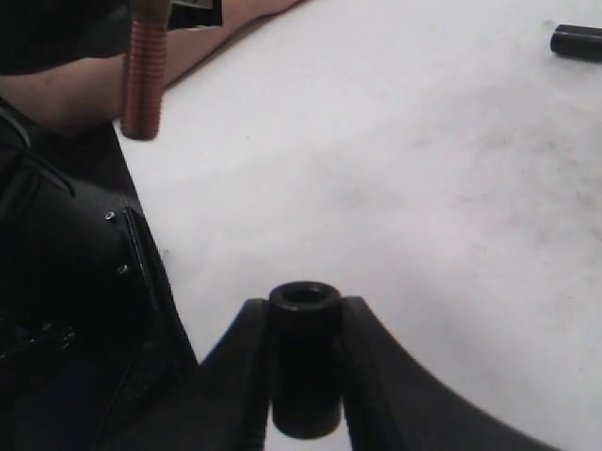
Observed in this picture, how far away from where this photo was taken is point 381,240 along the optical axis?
287 millimetres

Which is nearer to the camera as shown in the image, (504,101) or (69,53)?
(69,53)

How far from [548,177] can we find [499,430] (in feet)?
0.765

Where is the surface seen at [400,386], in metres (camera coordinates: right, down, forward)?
(0.016, 0.030, 0.077)

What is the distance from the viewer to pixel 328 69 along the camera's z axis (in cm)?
41.9

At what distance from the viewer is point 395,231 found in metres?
0.286

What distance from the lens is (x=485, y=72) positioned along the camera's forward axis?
33.1cm

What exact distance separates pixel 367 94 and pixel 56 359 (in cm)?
30.9

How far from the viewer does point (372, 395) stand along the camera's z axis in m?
0.077

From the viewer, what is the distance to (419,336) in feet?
0.793

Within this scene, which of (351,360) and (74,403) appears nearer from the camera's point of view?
(351,360)

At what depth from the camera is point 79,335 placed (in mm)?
343

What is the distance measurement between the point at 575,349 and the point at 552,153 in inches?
4.53

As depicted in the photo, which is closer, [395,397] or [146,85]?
[395,397]

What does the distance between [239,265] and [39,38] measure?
21.7 cm

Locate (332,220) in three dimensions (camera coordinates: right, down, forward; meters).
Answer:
(0.021, 0.010, 0.313)

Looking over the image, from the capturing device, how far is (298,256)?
12.12 inches
